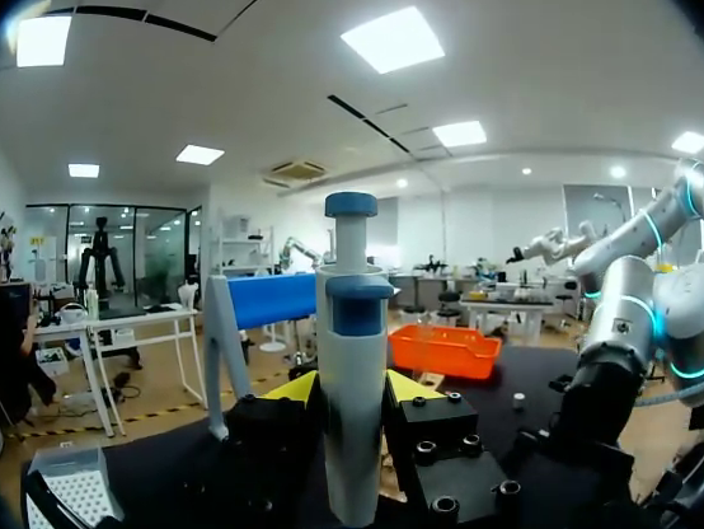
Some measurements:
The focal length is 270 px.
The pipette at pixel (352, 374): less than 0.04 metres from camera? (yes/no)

no

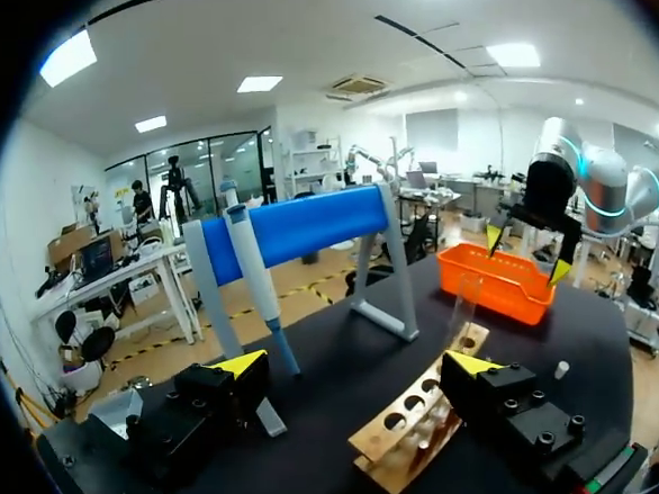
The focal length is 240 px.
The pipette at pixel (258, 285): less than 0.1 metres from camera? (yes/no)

no

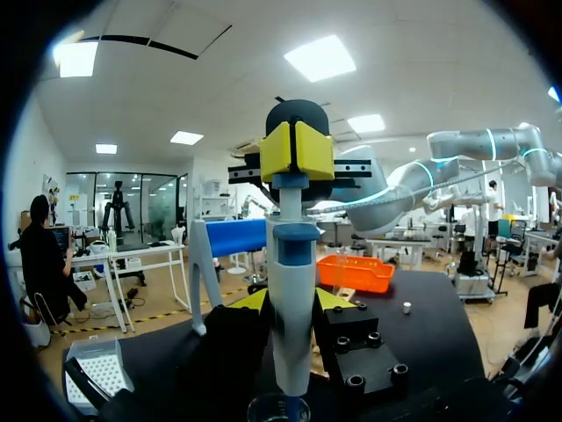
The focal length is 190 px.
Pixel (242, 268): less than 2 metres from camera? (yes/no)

no

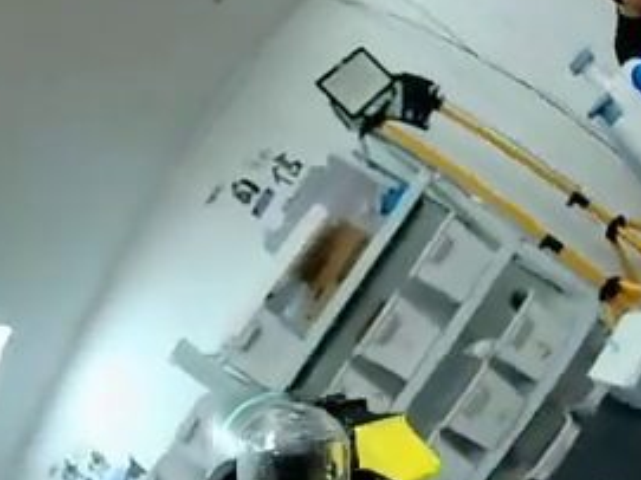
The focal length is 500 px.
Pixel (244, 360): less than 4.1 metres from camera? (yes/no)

yes

